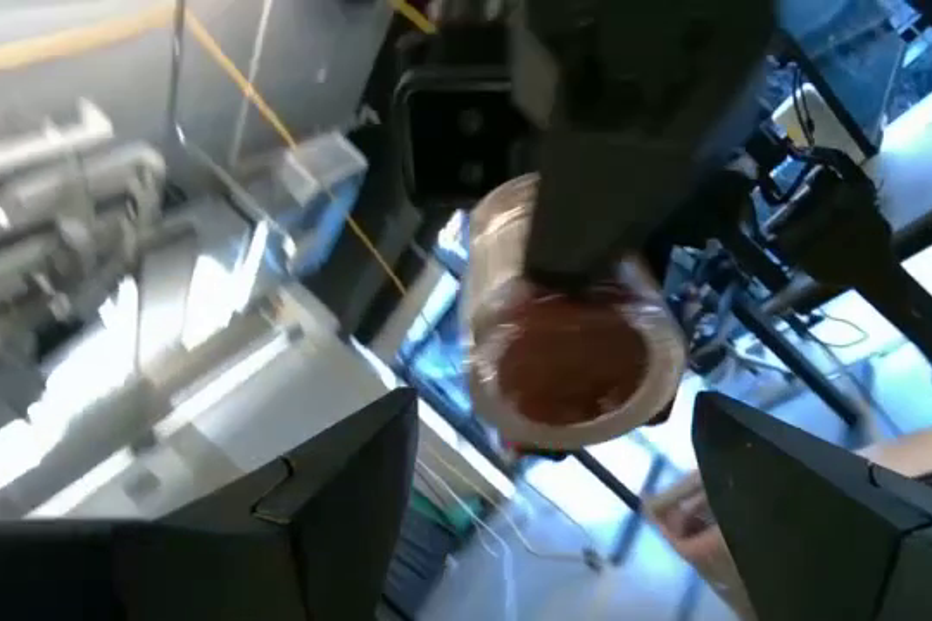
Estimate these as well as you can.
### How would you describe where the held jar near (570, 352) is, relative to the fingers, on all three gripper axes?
right 2 mm, up 15 mm, back 5 mm

